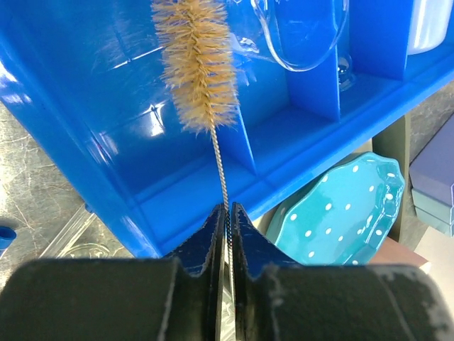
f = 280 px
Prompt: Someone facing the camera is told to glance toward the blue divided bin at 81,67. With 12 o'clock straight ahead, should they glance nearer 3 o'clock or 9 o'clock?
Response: 3 o'clock

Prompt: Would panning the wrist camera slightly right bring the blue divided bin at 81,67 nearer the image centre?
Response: no

